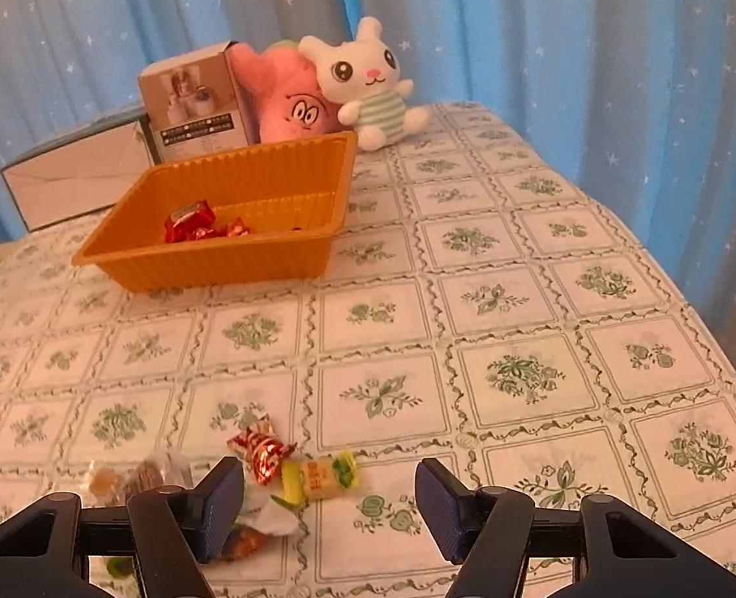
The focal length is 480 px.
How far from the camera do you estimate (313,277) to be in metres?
0.443

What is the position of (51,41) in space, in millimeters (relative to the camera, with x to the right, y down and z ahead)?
(-698, -617, 826)

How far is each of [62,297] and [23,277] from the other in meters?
0.128

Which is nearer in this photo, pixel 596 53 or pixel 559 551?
pixel 559 551

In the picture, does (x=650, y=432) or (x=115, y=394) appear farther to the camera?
(x=115, y=394)

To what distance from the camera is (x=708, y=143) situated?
80.4cm

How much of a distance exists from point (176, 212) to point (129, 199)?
60 millimetres

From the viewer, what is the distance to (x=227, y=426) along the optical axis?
0.321 meters

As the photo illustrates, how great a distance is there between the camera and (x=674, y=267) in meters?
1.027

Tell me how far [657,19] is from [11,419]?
106.5 centimetres

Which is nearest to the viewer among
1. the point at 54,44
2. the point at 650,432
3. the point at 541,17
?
the point at 650,432

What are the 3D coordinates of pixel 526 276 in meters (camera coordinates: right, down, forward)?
(0.137, -0.022, 0.407)

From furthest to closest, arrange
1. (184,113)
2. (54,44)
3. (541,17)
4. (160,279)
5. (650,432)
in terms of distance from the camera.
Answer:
(54,44) → (541,17) → (184,113) → (160,279) → (650,432)

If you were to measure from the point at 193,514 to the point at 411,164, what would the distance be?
57.3 cm

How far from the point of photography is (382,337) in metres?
0.370

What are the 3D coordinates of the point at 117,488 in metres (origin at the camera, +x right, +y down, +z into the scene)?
(-0.168, 0.125, 0.279)

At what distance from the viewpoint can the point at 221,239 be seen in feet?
1.295

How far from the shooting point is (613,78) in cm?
75.6

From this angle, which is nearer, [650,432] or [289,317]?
[650,432]

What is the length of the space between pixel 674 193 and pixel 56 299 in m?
1.117

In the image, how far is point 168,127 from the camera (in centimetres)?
63.7

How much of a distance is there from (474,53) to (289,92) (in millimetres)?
373

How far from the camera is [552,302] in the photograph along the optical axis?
0.376 m
